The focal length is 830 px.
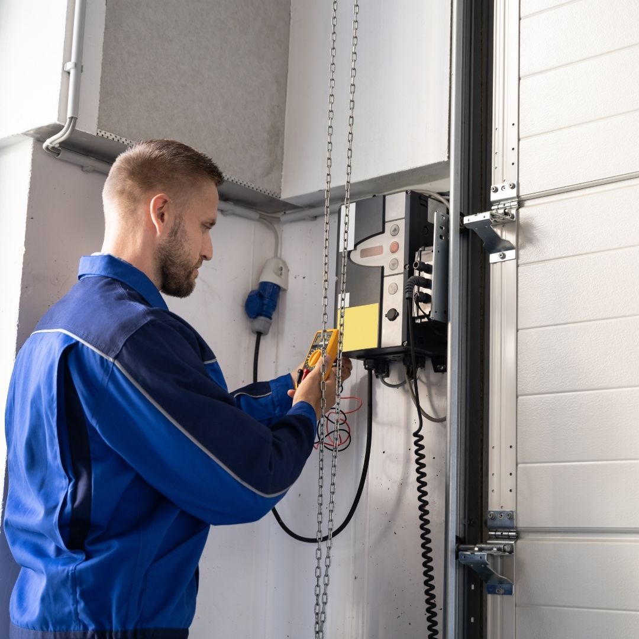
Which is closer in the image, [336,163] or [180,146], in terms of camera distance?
[180,146]

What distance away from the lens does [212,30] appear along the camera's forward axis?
2904 mm

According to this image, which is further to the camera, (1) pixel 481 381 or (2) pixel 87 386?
(1) pixel 481 381

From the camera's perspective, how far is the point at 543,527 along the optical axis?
7.00 ft

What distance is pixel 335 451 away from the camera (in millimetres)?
2299

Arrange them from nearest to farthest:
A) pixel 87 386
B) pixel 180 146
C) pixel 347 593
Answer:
pixel 87 386 < pixel 180 146 < pixel 347 593

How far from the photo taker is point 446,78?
2.69 metres

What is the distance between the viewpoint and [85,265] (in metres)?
1.96

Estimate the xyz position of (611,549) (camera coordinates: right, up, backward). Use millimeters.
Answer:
(708, -559, -2018)

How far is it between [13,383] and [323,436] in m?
0.87

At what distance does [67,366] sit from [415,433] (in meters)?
1.16

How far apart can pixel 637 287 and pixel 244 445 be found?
1.07 m

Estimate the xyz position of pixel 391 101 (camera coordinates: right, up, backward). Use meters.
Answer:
(0.24, 0.74, -2.82)

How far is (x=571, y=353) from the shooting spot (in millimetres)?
2176

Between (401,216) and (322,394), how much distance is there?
730 mm

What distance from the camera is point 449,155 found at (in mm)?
2549

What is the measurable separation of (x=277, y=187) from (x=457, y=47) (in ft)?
2.88

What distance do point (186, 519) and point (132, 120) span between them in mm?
1328

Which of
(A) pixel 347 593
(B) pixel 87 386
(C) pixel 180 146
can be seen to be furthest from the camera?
(A) pixel 347 593

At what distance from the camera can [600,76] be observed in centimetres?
224

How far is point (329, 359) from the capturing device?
2295mm

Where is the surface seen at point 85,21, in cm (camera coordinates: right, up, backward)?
(-69, 88, -246)

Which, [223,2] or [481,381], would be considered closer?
[481,381]
